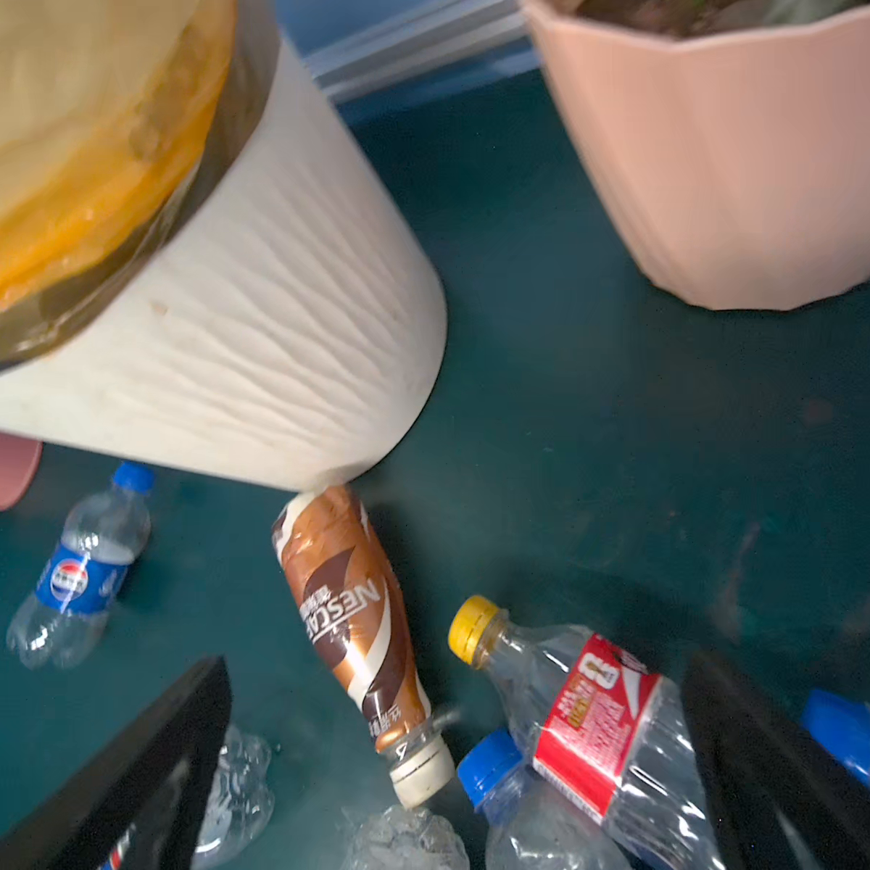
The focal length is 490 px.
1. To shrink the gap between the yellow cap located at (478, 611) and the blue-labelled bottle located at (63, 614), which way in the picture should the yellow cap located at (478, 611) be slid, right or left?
Left.
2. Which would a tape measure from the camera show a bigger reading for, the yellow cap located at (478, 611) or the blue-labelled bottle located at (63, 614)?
The blue-labelled bottle.
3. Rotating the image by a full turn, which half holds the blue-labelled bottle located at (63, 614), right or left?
Left.
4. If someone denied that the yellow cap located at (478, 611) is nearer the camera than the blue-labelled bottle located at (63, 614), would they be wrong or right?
Wrong.
